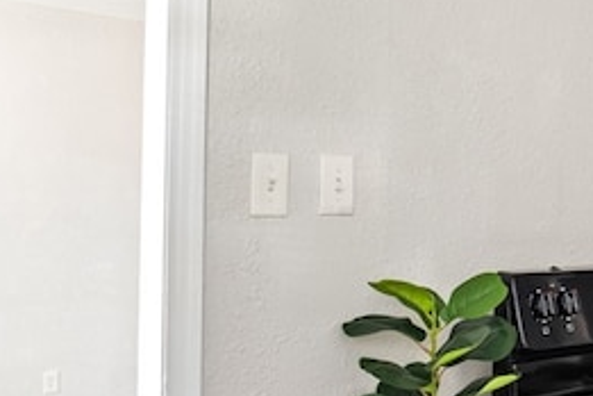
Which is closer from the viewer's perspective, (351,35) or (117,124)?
(351,35)

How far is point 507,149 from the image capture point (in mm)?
1724

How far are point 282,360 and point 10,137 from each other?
12.1 feet

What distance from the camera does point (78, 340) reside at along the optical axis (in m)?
4.89

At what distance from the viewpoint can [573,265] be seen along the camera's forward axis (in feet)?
5.98

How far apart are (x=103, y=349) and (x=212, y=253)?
3779 millimetres

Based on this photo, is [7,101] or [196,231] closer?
[196,231]

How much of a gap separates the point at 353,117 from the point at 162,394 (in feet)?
2.03

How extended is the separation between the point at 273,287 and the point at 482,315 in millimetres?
384

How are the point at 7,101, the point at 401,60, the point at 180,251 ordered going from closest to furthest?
the point at 180,251 < the point at 401,60 < the point at 7,101

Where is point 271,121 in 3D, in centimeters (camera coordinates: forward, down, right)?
(145, -14, -4)

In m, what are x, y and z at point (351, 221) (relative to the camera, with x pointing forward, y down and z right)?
(1.53, 0.05, 0.11)

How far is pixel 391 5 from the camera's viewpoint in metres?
1.59

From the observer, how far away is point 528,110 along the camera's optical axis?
1.76 meters

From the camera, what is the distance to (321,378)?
1485 millimetres

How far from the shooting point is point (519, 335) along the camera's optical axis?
154cm

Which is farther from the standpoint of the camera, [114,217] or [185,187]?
[114,217]

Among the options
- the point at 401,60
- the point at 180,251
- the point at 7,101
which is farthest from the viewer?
the point at 7,101

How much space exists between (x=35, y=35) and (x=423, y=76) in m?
3.66

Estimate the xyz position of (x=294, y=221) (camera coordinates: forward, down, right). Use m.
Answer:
(1.47, 0.04, 0.00)

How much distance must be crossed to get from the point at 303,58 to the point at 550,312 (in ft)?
2.42

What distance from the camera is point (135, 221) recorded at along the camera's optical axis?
5107mm

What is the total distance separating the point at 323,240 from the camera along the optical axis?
1495 mm
